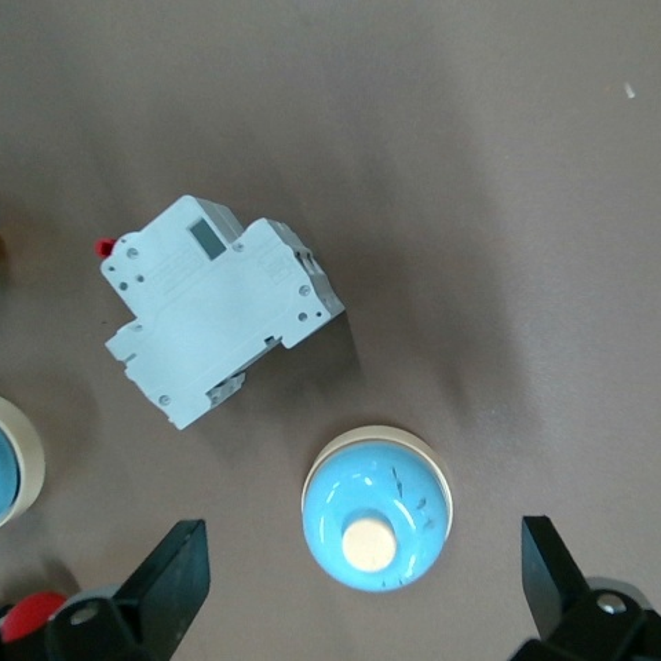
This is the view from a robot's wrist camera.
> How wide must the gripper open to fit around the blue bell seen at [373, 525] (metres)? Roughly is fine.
I'd say 0.06m.
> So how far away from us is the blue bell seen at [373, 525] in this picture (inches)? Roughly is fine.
The blue bell seen at [373, 525] sits about 8in away.
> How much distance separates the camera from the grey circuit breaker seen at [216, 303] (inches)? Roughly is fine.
Its depth is about 8in.
